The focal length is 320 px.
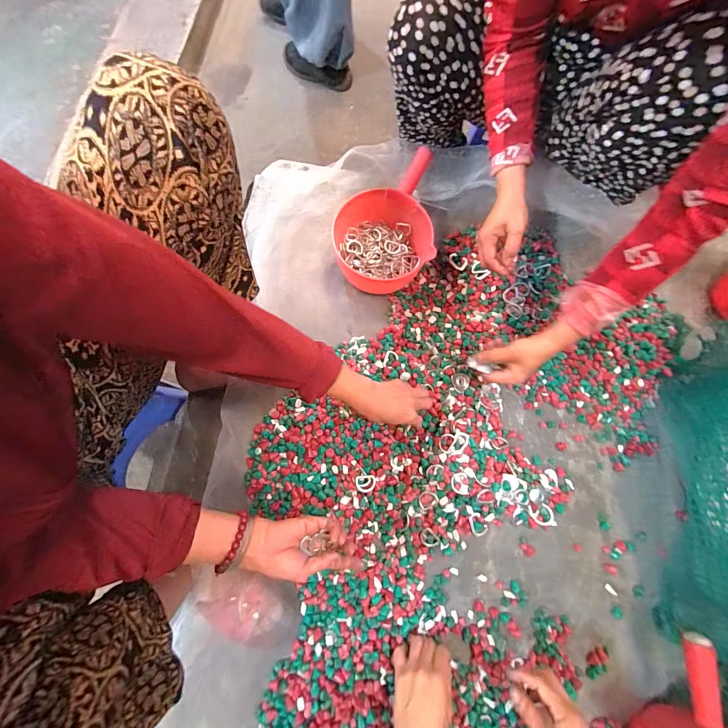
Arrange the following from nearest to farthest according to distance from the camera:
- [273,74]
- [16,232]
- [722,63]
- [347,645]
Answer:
[16,232] → [722,63] → [347,645] → [273,74]

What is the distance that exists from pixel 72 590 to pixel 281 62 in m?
1.395

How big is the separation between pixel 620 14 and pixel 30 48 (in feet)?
6.953

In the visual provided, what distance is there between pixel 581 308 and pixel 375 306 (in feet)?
1.139

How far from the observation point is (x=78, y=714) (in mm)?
210

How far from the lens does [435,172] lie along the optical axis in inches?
27.70

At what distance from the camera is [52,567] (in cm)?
26.1

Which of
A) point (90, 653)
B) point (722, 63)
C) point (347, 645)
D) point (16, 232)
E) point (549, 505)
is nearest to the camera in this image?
point (16, 232)

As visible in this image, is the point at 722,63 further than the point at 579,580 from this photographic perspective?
No

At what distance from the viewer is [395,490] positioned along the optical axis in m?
0.540

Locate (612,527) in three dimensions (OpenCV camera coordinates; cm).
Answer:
(42.8, 28.2, 54.7)

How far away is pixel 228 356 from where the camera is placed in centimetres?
31.1

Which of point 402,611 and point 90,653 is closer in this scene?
point 90,653

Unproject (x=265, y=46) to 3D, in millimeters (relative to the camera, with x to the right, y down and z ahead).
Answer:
(-325, -1046, 1042)

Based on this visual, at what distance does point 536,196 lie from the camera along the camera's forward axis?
2.061 feet

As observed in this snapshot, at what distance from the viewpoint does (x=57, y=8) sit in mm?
1324

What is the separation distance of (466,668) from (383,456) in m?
0.341

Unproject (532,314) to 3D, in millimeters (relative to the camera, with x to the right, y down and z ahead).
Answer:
(321, -94, 603)

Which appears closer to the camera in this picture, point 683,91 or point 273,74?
point 683,91

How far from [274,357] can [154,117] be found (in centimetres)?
22.6

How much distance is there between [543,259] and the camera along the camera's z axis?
0.654 metres

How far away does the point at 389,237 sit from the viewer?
26.02 inches

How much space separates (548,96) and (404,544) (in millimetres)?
784
